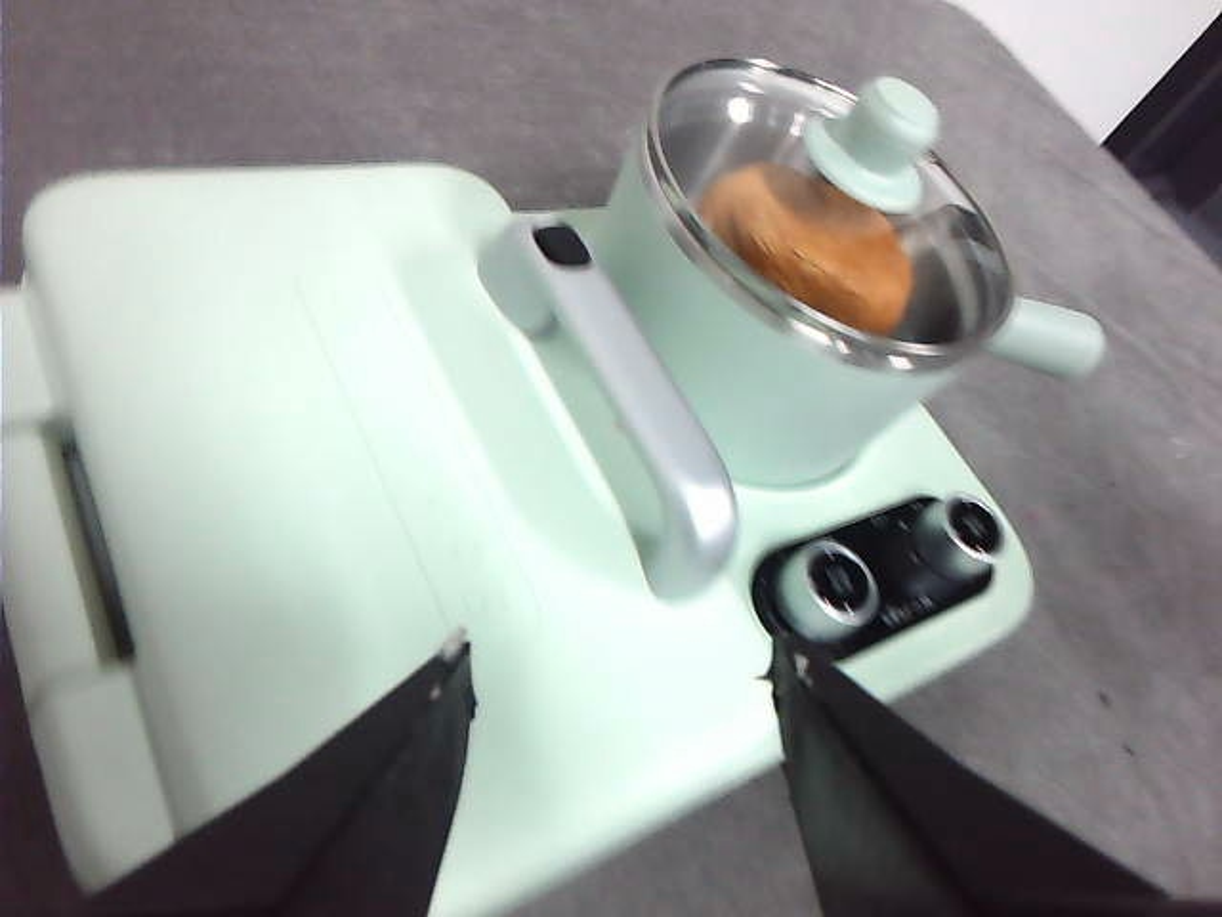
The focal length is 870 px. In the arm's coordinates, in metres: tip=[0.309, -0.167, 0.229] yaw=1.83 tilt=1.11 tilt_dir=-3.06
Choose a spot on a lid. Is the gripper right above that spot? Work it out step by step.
Lid: pixel (808, 191)
Where the gripper would land: (469, 893)
Error right in the picture ≈ 0.087 m
Error up in the picture ≈ 0.234 m
Picture right, in the arm's axes = (cos(yaw), sin(yaw)) = (cos(1.83), sin(1.83)) = (-0.256, 0.967)
Picture up, in the arm's axes = (-sin(yaw), cos(yaw)) = (-0.967, -0.256)
Move = error right · picture right + error up · picture up = 0.087 · (-0.256, 0.967) + 0.234 · (-0.967, -0.256) = (-0.249, 0.024) m
New position = tip + move = (0.309, -0.167) + (-0.249, 0.024) = (0.060, -0.143) m
Distance to move = √((-0.249)² + 0.024²) = 0.250 m
Lined up (within 0.02 m)? 0.250 ≥ 0.02, so no
